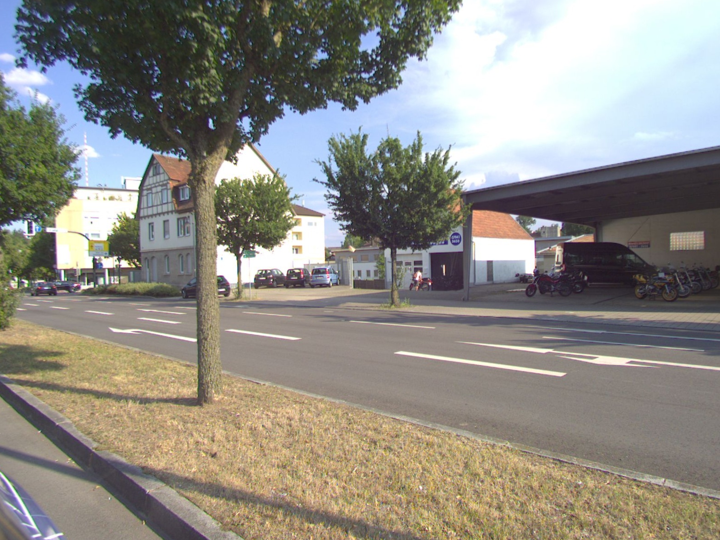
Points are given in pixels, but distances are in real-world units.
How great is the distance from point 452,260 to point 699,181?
66.5 ft

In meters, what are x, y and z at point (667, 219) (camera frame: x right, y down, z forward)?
(21.90, -3.48, 31.58)

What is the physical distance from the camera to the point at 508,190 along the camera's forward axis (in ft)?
62.7

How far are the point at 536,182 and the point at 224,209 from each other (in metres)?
17.0

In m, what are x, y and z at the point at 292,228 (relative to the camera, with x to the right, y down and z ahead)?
(-3.97, -2.40, 27.33)

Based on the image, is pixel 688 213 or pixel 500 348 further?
pixel 688 213

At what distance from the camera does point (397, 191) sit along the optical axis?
18345 mm

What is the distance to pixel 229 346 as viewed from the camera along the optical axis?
968cm

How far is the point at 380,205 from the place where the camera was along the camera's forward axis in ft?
64.2

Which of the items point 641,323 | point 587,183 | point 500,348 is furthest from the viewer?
point 587,183

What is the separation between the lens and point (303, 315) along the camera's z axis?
17.4 metres

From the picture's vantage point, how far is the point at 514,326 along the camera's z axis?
40.7ft

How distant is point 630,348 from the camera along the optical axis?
333 inches

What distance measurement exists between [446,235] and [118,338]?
12.1m

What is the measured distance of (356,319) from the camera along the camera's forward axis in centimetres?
1536

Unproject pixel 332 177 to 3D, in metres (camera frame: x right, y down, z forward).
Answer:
(-1.13, -3.83, 19.57)

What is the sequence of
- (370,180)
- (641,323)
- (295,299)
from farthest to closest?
(295,299) → (370,180) → (641,323)

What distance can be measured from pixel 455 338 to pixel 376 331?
2.33m

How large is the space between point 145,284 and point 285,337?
37.4 meters

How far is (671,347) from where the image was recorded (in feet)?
27.6

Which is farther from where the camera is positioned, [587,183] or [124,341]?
[587,183]

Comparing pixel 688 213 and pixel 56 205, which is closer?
pixel 56 205

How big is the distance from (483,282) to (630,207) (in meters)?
10.4
